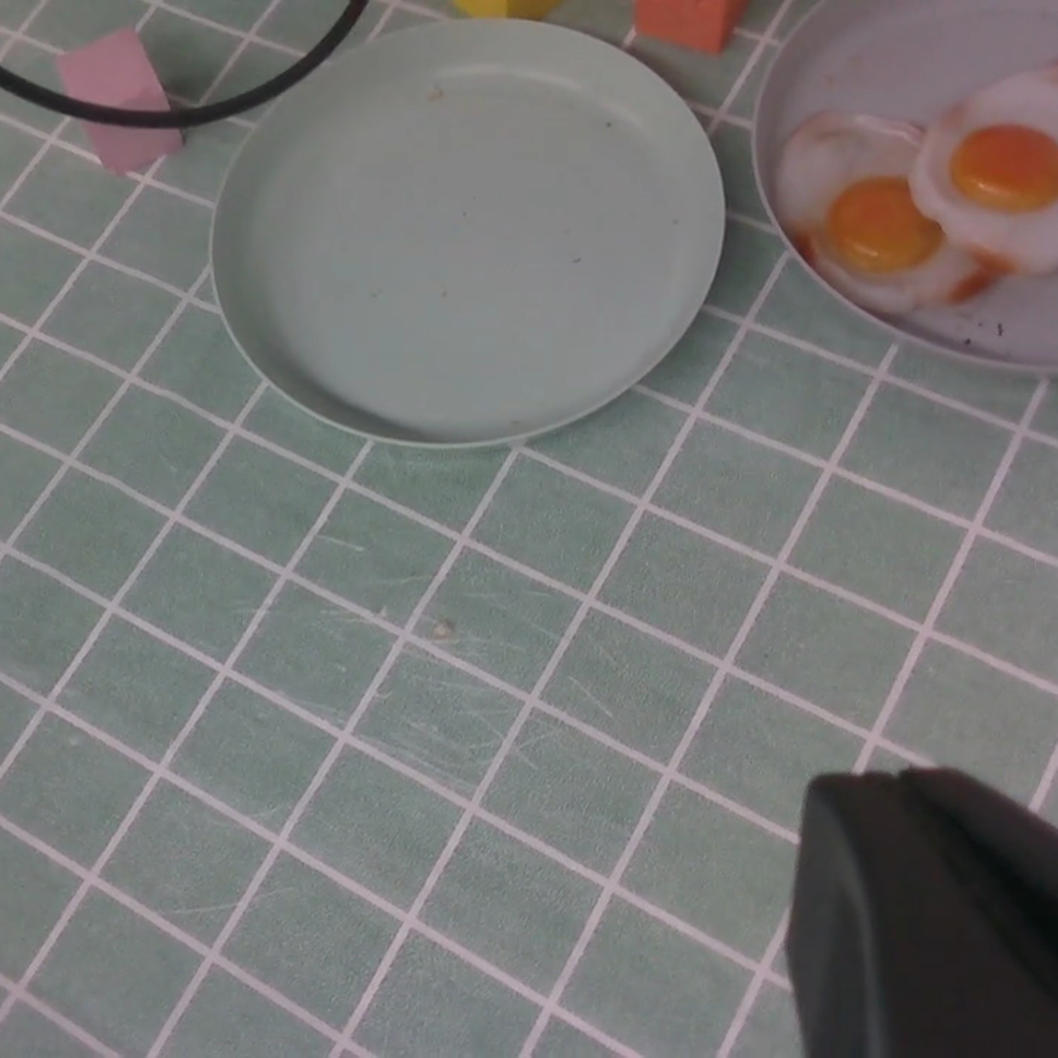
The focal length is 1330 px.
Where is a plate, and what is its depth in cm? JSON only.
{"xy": [472, 210], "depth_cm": 51.0}
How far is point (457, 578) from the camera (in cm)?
45.4
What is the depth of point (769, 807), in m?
0.408
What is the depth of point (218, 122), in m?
0.550
